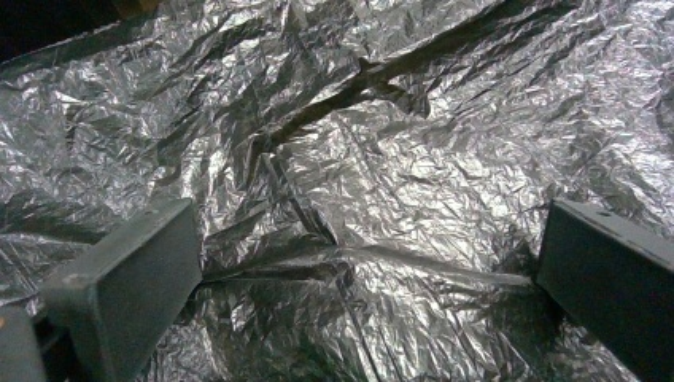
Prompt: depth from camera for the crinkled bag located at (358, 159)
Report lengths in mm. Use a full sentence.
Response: Along the camera's viewing axis, the crinkled bag located at (358, 159) is 124 mm out.

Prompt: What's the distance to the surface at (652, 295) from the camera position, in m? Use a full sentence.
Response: Looking through the camera, the surface at (652, 295) is about 0.062 m away.

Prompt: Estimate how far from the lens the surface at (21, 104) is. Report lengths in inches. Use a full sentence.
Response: From where the picture was taken, the surface at (21, 104) is about 5.1 in away.

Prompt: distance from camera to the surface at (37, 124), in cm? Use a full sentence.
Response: The range from the camera to the surface at (37, 124) is 12.7 cm.

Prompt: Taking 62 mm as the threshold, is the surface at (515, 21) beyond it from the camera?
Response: Yes

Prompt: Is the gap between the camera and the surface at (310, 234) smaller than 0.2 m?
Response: Yes

